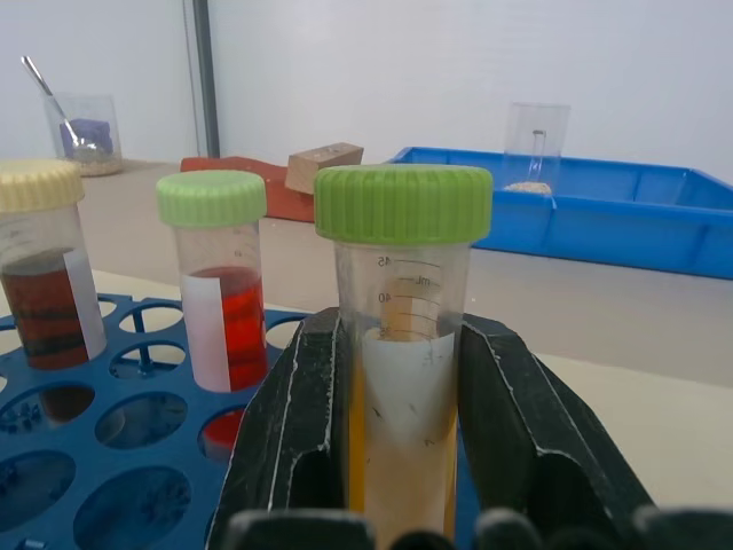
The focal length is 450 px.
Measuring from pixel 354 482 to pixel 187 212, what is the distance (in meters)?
0.091

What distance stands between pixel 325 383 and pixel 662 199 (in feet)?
1.998

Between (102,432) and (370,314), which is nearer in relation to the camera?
(370,314)

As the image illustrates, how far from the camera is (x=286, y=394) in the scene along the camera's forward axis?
6.5cm

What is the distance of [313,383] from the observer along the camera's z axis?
0.221 ft

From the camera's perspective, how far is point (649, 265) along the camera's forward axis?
0.384 meters

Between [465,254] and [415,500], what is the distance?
0.160ft

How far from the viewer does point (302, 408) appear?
2.46 inches

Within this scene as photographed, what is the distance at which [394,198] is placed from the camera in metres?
0.071

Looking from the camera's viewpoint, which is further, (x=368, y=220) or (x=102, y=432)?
(x=102, y=432)

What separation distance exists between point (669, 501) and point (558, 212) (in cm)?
25.7

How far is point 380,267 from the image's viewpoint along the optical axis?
7.7 cm

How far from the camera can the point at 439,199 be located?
7.2 cm

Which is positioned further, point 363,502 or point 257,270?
point 257,270

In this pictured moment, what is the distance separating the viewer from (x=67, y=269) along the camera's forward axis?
158 mm

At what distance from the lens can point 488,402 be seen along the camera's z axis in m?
0.073

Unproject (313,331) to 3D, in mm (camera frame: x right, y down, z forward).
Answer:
(-9, 10, 82)

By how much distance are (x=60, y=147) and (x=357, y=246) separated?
0.729 m

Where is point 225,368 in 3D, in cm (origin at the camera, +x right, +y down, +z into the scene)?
(-4.8, 3.2, 15.6)

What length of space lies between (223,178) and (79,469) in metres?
0.095

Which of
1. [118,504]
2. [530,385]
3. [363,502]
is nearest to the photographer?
[530,385]

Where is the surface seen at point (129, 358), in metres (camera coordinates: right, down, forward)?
(-0.097, 0.034, 0.188)

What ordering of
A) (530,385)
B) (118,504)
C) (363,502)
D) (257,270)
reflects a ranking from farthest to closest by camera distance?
1. (257,270)
2. (118,504)
3. (363,502)
4. (530,385)
